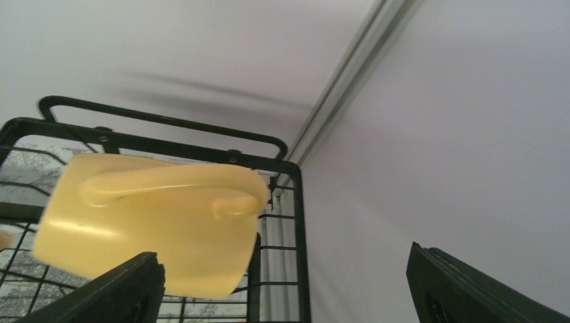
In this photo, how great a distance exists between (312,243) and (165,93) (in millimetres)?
284

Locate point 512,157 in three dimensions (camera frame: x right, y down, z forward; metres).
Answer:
(0.138, -0.004, 0.174)

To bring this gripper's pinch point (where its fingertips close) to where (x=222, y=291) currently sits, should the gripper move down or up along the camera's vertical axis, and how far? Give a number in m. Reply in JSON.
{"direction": "down", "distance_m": 0.042}

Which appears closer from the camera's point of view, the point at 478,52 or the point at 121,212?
the point at 121,212

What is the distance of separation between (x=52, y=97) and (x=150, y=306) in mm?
158

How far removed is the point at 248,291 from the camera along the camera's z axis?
0.378 meters

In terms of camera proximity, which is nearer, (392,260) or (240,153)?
(240,153)

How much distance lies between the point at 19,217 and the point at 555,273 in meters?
0.489

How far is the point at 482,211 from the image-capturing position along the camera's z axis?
18.9 centimetres

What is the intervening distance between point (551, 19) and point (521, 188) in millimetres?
96

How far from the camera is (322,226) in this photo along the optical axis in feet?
1.300

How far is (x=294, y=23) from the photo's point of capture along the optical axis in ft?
0.972

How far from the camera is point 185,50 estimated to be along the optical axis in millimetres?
314

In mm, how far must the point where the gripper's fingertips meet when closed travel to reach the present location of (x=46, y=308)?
63

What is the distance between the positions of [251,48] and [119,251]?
248mm

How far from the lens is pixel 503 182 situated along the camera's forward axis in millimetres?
177

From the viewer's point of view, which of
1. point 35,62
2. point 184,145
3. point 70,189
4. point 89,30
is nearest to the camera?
point 70,189

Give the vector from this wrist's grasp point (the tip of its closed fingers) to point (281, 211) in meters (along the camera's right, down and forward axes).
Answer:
(-0.010, 0.045, 0.389)

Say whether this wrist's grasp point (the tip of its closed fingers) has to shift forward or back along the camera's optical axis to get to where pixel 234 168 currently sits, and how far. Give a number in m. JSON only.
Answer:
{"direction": "forward", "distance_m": 0.045}

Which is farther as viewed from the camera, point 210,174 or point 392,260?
point 392,260

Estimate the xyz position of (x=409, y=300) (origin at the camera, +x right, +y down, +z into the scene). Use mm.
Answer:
(103, 114, 239)

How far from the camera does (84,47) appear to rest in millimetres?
301

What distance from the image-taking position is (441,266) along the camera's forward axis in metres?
0.079

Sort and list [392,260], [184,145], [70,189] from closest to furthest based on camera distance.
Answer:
[70,189]
[184,145]
[392,260]

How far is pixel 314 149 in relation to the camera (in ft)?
1.427

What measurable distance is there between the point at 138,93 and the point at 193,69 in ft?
0.273

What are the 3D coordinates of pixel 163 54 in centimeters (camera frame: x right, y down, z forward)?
(-13.6, -12.0, 31.6)
